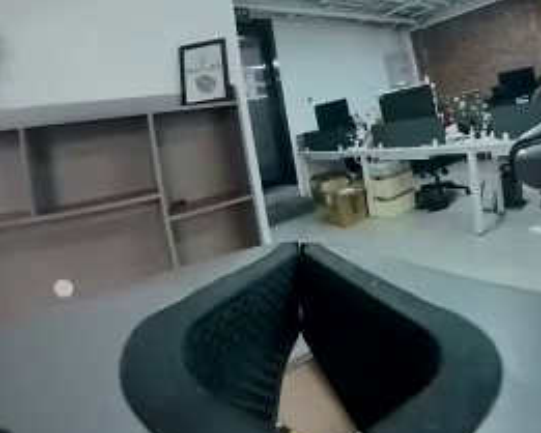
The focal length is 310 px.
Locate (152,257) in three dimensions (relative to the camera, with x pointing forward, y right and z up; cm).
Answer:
(97.8, -35.4, -13.7)

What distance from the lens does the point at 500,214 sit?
8.632 ft

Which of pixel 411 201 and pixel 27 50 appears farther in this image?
pixel 411 201

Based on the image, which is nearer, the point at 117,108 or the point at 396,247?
the point at 117,108

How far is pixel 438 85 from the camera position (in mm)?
4852

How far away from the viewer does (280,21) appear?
12.220 feet

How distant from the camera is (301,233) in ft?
11.55

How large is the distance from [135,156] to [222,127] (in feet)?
0.96

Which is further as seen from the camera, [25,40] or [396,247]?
[396,247]

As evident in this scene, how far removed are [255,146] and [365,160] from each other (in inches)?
58.71

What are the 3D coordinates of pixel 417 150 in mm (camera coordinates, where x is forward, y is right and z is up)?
(2606, 1317, 529)

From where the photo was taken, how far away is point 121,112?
2.418ft

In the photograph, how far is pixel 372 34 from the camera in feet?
14.63

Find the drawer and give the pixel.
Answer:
(307, 398)

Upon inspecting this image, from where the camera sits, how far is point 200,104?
850 mm

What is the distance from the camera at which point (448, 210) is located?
10.197 ft

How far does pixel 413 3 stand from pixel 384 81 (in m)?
1.42

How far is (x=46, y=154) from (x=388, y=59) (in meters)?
5.37
